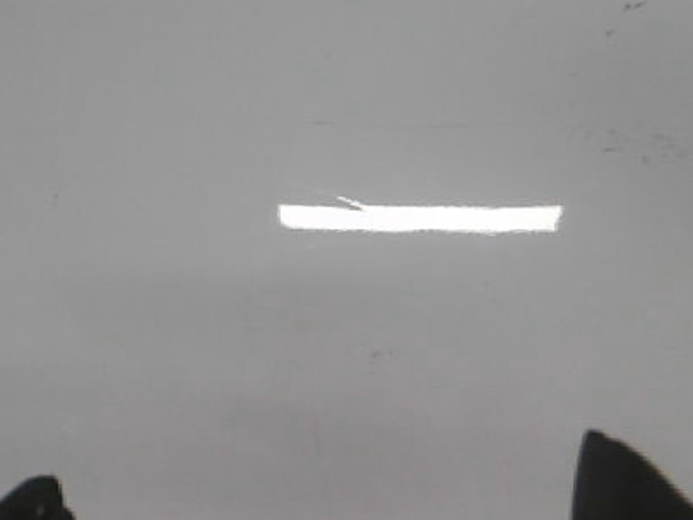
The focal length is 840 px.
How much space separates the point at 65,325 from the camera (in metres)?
0.365

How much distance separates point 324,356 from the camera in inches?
14.28

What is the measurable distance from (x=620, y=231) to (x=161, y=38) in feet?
0.696

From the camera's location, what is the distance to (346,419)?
361mm

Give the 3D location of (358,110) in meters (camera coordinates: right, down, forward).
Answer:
(0.005, -0.064, 0.365)

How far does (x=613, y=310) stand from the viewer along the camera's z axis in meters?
0.362

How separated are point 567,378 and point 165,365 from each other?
173mm

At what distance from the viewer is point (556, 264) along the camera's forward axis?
0.363 meters

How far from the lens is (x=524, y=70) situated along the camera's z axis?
0.365 metres

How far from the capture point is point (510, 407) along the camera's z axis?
0.360 meters

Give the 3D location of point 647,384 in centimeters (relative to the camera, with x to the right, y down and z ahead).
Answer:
(12.7, 5.3, 36.0)

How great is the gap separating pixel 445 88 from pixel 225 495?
0.199 meters

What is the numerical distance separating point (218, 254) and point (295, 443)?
8.9cm

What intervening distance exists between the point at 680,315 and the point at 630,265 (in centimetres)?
2.9

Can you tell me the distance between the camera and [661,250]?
36.3 centimetres

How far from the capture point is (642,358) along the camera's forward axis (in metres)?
0.361

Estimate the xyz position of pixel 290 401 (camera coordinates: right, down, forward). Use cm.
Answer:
(-2.4, 6.1, 36.2)

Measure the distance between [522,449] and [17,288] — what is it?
0.753 feet
